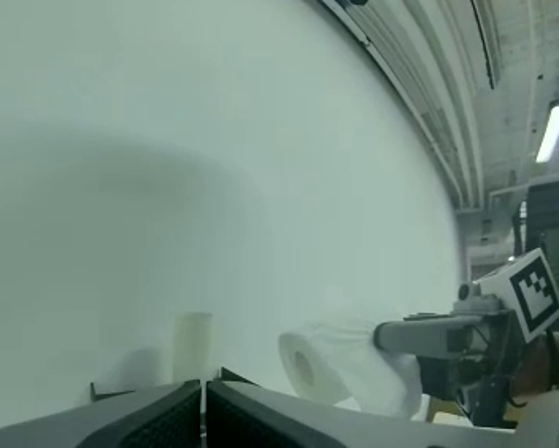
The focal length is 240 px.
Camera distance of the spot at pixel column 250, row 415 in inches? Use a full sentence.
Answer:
The spot at pixel column 250, row 415 sits 2.6 in from the camera.
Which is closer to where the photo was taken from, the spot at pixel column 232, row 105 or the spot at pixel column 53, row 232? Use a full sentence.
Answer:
Of the spot at pixel column 232, row 105 and the spot at pixel column 53, row 232, nearest the camera position is the spot at pixel column 53, row 232.
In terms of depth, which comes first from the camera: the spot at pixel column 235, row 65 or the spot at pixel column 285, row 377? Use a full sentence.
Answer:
From the camera's viewpoint, the closer of the spot at pixel column 235, row 65 and the spot at pixel column 285, row 377 is the spot at pixel column 285, row 377.
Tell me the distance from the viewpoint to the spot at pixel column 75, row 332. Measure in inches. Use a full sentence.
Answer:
From where the picture was taken, the spot at pixel column 75, row 332 is about 6.8 in away.
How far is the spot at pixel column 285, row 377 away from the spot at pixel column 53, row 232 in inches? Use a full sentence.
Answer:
As the crow flies, the spot at pixel column 285, row 377 to the spot at pixel column 53, row 232 is 16.8 in.
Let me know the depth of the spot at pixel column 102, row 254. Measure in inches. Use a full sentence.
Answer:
The spot at pixel column 102, row 254 lies at roughly 8.5 in from the camera.
